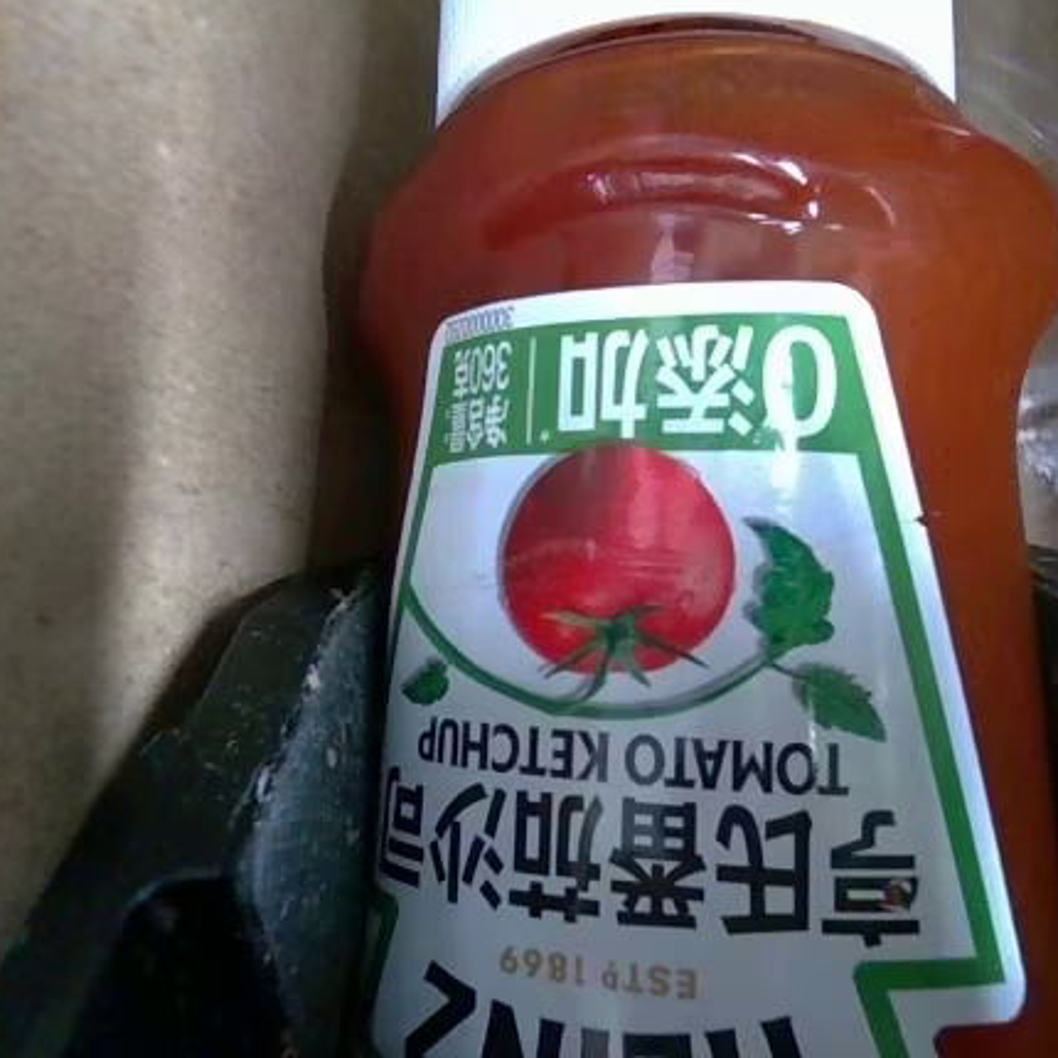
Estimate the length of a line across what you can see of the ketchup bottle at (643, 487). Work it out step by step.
Physical size ≈ 4.8 cm
Endpoints: (407, 488), (1017, 486)
Apparent size = √((1017 − 407)² + (488 − 486)²) = 610 px
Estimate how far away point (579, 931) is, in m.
0.065
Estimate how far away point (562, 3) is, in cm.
7.7
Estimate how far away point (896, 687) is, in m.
0.067
